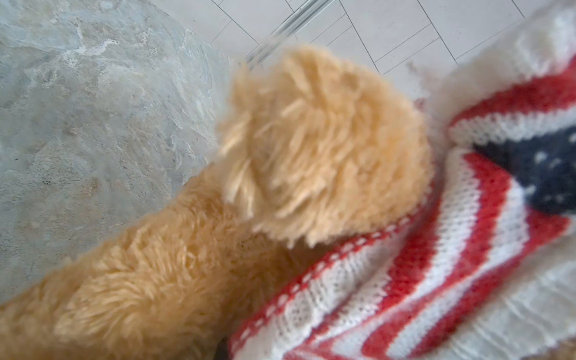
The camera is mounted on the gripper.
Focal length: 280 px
farther from camera (the spot at (4, 209) vs the sweater at pixel (430, 272)): spot at (4, 209)
farther of the spot at (19, 224) and the spot at (78, 233): spot at (78, 233)
the spot at (156, 90) depth (from camera) (mm): 418
the spot at (362, 338) camera depth (mm): 81
Euclidean distance the sweater at pixel (430, 272) to the spot at (19, 224) (mm): 274
the spot at (106, 113) distance to camera (mm): 311
distance from camera to the spot at (74, 75) (mm): 293
the spot at (74, 75) distance from the spot at (106, 113) (mm): 52
